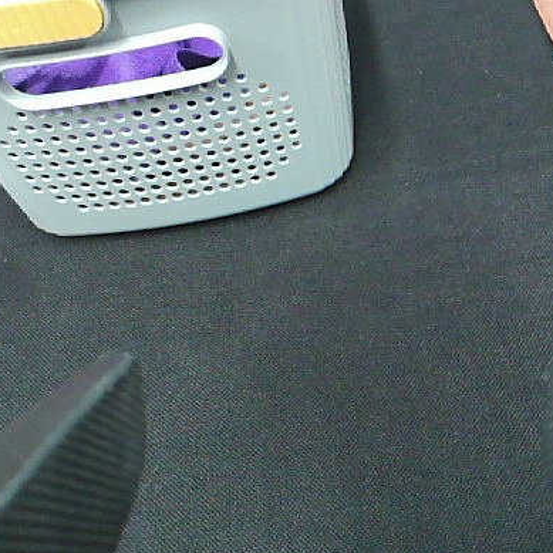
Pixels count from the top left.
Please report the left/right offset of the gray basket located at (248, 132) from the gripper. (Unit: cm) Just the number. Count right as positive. -5.2
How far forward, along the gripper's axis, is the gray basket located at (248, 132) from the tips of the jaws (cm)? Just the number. 30.4
